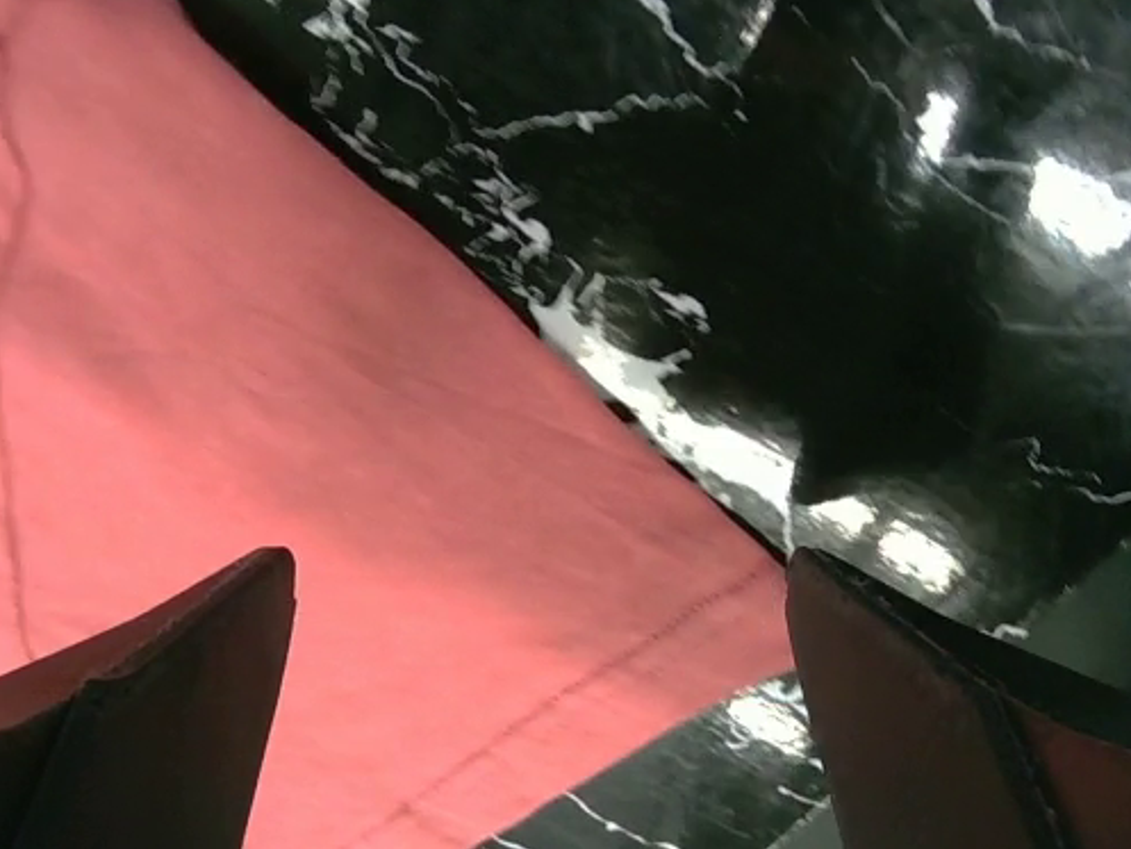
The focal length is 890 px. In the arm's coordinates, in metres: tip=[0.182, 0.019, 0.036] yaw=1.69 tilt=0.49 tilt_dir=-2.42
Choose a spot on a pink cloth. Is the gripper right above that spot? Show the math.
Pink cloth: at (133, 344)
Spot straight below the gripper: (581, 496)
Gap right in the image ≈ -0.094 m
Gap up in the image ≈ 0.023 m
Image right, in the arm's axes = (cos(yaw), sin(yaw)) = (cos(1.69), sin(1.69)) = (-0.119, 0.993)
Image up, in the arm's axes = (-sin(yaw), cos(yaw)) = (-0.993, -0.119)
Move = gap right * image right + gap up * image up = -0.094 * (-0.119, 0.993) + 0.023 * (-0.993, -0.119) = (-0.012, -0.096) m
Target = tip + move = (0.182, 0.019) + (-0.012, -0.096) = (0.170, -0.077) m
Length of the move = sqrt((-0.012)^2 + (-0.096)^2) = 0.097 m
Lined up (within 0.02 m)? 0.097 >= 0.02, so no
